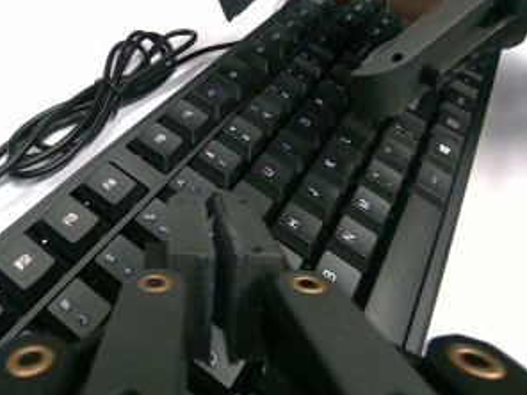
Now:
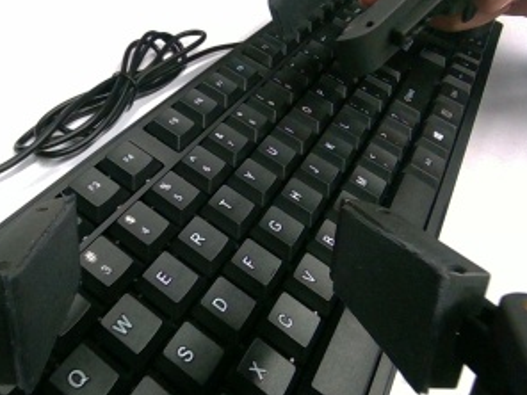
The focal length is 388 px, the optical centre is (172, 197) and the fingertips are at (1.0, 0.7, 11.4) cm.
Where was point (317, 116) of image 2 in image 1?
[316, 129]
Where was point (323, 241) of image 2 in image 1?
[323, 275]
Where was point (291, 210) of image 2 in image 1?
[287, 241]
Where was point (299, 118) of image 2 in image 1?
[297, 132]
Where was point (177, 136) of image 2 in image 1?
[163, 155]
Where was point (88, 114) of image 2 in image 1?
[67, 127]
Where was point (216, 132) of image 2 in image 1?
[206, 150]
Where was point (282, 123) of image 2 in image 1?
[278, 138]
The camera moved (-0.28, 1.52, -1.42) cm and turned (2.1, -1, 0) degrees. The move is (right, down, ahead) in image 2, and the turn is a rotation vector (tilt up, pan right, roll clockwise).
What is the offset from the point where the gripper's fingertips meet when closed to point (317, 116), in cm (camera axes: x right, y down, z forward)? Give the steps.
Same point in image 1: (316, 129)
Lens distortion: small
With the camera's turn undone = (316, 129) rotated by (-2.1, 1, 0) degrees = (323, 143)
Parallax in y = 143 - 116 = 27 px
Pixels from centre = 143 - 197 = -54 px
Depth = (focal length · move down - pixels from centre · move ahead) / parallax = (388 · 1.52 - (-54) · (-1.42)) / 27 = (589.76 - 76.68) / 27 = 513.08 / 27 = 19.0 cm
Right of the camera = (x - centre x) · depth / focal length = (317 - 172) · 19.0 / 388 = 7.1 cm
Down from the camera = (y - centre y) · depth / focal length = (116 - 197) · 19.0 / 388 = -4.0 cm
From the fingertips = (right, down, depth) - fingertips = (7.1, -4.0, 19.0) - (1.0, 0.7, 11.4) = (6.1, -4.7, 7.6) cm
Between the fingers? no
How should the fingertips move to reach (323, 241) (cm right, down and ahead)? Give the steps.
Same point in image 1: (323, 275)
Lens distortion: small
With the camera's turn undone = (323, 275) rotated by (-2.1, 1, 0) degrees = (332, 291)
Parallax in y = 291 - 241 = 50 px
Pixels from centre = 291 - 197 = 94 px
Depth = (focal length · move down - pixels from centre · move ahead) / parallax = (388 · 1.52 - 94 · (-1.42)) / 50 = (589.76 - (-133.48)) / 50 = 723.24 / 50 = 14.5 cm
Right of the camera = (x - centre x) · depth / focal length = (323 - 172) · 14.5 / 388 = 5.6 cm
Down from the camera = (y - centre y) · depth / focal length = (241 - 197) · 14.5 / 388 = 1.6 cm
From the fingertips = (right, down, depth) - fingertips = (5.6, 1.6, 14.5) - (1.0, 0.7, 11.4) = (4.6, 0.9, 3.1) cm
Between the fingers? no
